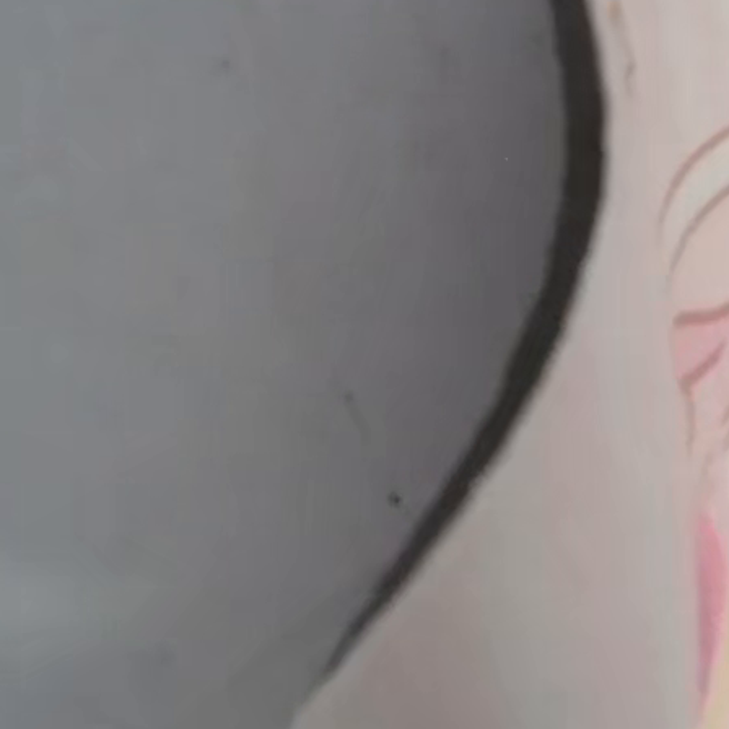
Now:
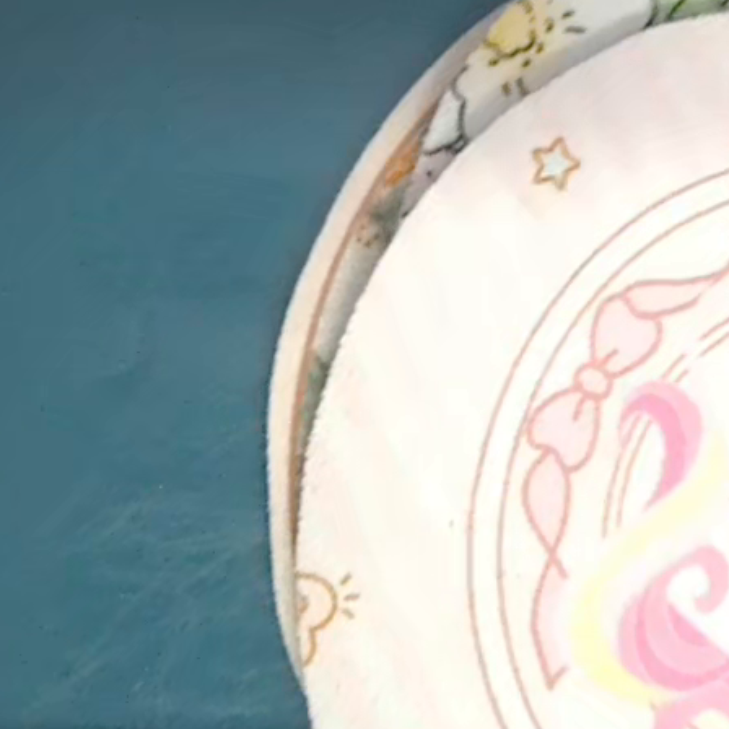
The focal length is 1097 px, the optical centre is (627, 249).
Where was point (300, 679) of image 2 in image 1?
out of view
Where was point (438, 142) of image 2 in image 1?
out of view
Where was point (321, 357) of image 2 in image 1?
out of view
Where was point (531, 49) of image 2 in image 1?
out of view
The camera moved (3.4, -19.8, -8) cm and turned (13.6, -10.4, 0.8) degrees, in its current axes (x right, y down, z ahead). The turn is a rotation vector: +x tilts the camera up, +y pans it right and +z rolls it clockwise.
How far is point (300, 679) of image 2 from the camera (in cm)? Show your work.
Match in image 1: out of view, so can't triangulate
Estimated depth: about 18.2 cm
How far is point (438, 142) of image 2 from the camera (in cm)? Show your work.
Match in image 1: out of view, so can't triangulate
Estimated depth: about 18.9 cm
